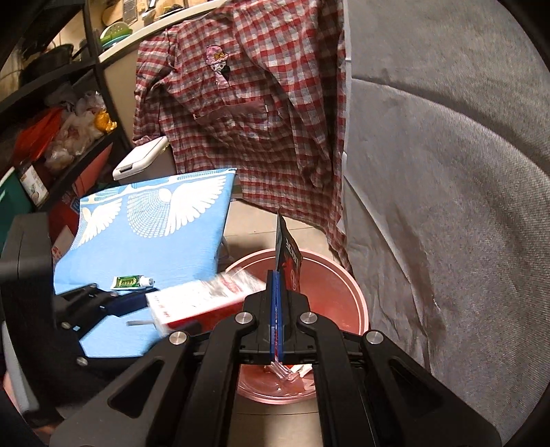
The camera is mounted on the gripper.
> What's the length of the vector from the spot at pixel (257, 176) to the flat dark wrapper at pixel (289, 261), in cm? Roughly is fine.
64 cm
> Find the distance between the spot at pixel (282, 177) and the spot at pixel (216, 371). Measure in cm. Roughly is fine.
67 cm
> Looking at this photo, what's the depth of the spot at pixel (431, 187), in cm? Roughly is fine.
15 cm
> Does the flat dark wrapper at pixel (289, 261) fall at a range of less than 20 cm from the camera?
yes
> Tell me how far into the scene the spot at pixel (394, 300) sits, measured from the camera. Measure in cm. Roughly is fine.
23 cm
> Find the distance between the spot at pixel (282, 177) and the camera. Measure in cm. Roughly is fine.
69 cm
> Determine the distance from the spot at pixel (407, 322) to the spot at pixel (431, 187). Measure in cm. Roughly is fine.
16 cm
